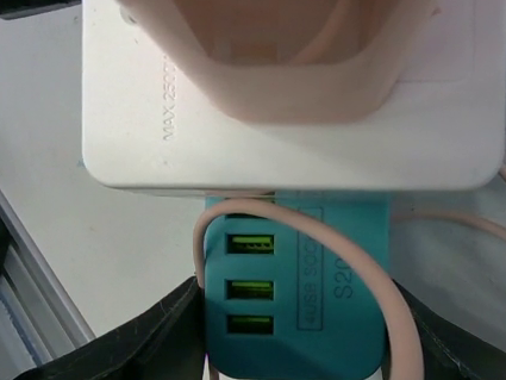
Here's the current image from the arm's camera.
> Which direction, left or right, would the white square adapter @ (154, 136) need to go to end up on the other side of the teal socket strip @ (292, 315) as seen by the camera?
right
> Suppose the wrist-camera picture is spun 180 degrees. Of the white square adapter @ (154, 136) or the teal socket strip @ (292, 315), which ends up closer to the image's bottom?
the white square adapter
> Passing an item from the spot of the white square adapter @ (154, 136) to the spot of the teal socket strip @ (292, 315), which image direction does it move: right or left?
right
